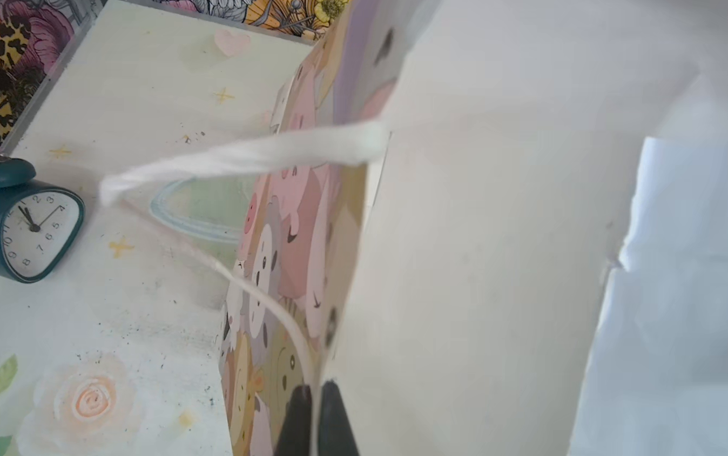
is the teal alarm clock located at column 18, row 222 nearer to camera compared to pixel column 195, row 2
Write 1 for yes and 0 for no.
1

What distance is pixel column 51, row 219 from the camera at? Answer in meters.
About 0.297 m from the camera.

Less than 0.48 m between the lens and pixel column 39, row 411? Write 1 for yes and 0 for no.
1

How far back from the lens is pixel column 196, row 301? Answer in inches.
About 13.7 in.

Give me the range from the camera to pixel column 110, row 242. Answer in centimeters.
34.5 cm or so.

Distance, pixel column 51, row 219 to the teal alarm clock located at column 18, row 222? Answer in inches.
They're about 1.2 in apart.

